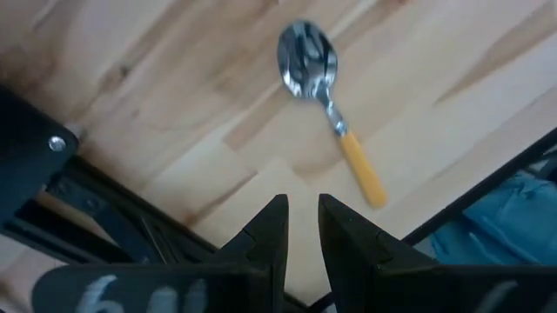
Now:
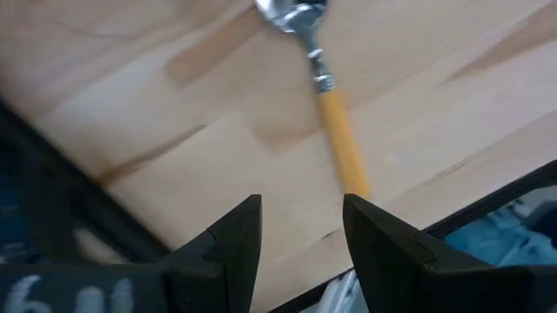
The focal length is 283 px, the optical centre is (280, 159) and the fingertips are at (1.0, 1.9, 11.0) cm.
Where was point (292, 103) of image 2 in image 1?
[319, 145]
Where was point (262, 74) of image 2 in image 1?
[294, 130]
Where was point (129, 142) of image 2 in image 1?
[202, 194]
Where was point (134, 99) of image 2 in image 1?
[203, 165]
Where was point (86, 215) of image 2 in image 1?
[182, 252]
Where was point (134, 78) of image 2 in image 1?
[202, 151]
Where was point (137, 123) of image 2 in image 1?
[207, 180]
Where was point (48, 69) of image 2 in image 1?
[144, 158]
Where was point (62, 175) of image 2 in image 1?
[163, 227]
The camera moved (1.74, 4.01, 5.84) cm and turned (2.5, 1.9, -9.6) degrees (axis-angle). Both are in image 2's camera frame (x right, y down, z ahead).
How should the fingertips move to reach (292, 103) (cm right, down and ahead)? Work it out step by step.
In image 1: (319, 145)
Lens distortion: small
Without the rotation = (319, 145) rotated by (-2.5, -1.9, 9.6) degrees = (310, 163)
Shift in y = 163 - 103 = 60 px
Pixels from centre = 163 - 159 = 4 px
Depth = (focal length · move down - pixels from centre · move ahead) / shift = (283 · 4.01 - 4 · 5.84) / 60 = (1134.83 - 23.36) / 60 = 1111.47 / 60 = 18.5 cm
Right of the camera = (x - centre x) · depth / focal length = (292 - 280) · 18.5 / 283 = 0.8 cm
Down from the camera = (y - centre y) · depth / focal length = (103 - 159) · 18.5 / 283 = -3.7 cm
Offset = (right, down, depth) - fingertips = (0.8, -3.7, 18.5) - (1.0, 1.9, 11.0) = (-0.2, -5.6, 7.5) cm
If I closed now, would that point be between the fingertips? no
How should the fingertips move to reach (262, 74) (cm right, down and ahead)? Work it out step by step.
In image 1: (294, 130)
Lens distortion: small
Without the rotation = (294, 130) rotated by (-2.5, -1.9, 9.6) degrees = (288, 144)
Shift in y = 144 - 74 = 70 px
Pixels from centre = 144 - 159 = -15 px
Depth = (focal length · move down - pixels from centre · move ahead) / shift = (283 · 4.01 - (-15) · 5.84) / 70 = (1134.83 - (-87.6)) / 70 = 1222.43 / 70 = 17.5 cm
Right of the camera = (x - centre x) · depth / focal length = (262 - 280) · 17.5 / 283 = -1.1 cm
Down from the camera = (y - centre y) · depth / focal length = (74 - 159) · 17.5 / 283 = -5.3 cm
Offset = (right, down, depth) - fingertips = (-1.1, -5.3, 17.5) - (1.0, 1.9, 11.0) = (-2.1, -7.2, 6.5) cm
If I closed now, would that point be between the fingertips? no
